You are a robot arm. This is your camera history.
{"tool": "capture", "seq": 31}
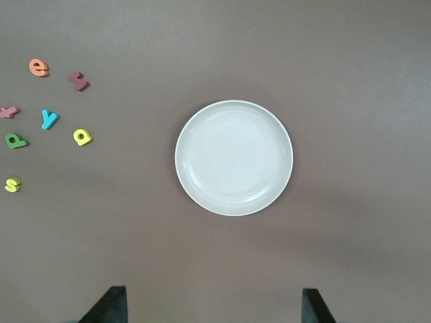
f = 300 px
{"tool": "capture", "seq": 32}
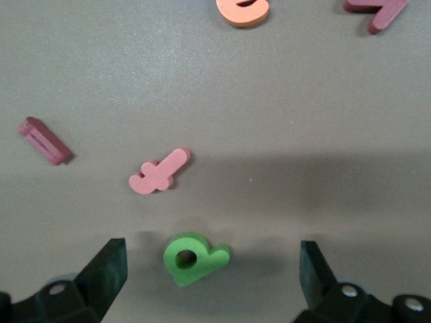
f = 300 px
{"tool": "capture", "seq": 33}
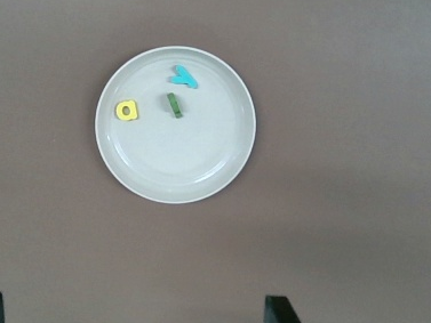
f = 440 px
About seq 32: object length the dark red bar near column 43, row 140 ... 1 in
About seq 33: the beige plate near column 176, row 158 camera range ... 23 in
